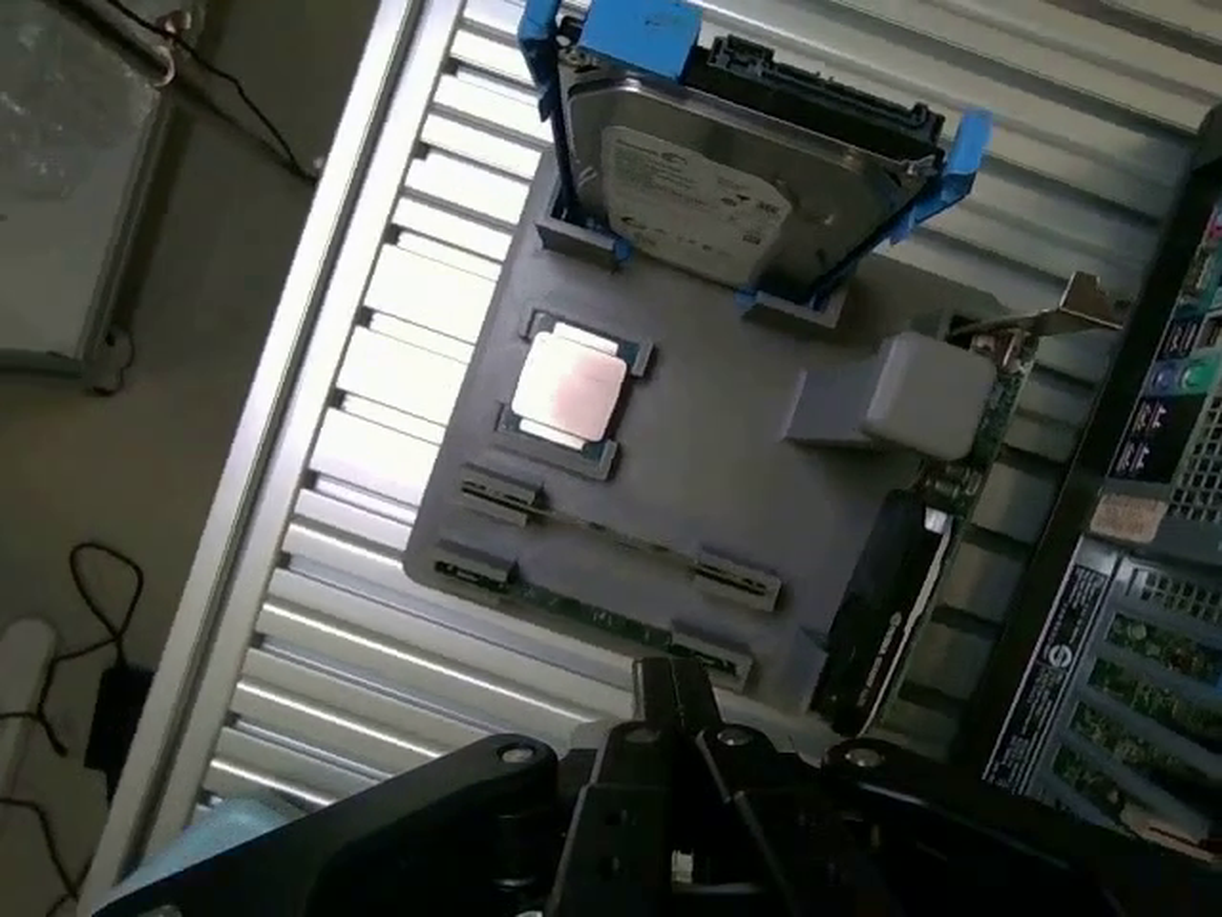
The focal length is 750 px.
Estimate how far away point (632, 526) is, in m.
0.338
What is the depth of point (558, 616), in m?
0.343
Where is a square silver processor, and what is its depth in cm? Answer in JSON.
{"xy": [566, 396], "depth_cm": 32.2}
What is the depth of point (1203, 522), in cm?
26.0
